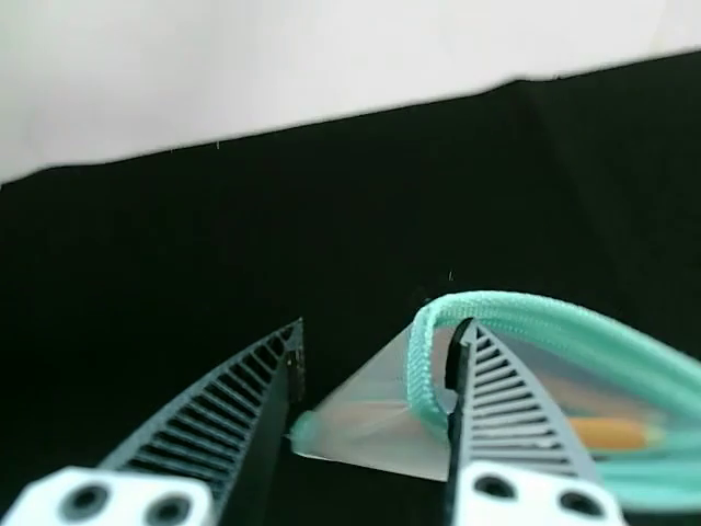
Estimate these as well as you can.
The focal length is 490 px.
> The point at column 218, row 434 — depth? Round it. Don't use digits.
nine centimetres
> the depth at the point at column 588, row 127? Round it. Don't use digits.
thirty-eight centimetres
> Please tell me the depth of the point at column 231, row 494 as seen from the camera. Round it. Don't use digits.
eight centimetres
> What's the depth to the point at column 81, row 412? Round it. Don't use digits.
thirty-two centimetres
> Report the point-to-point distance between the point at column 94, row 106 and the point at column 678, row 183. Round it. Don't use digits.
forty-four centimetres
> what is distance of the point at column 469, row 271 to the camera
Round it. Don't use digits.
thirty-four centimetres
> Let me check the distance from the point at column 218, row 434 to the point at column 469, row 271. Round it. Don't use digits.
twenty-seven centimetres
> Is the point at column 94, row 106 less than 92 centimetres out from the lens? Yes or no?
yes
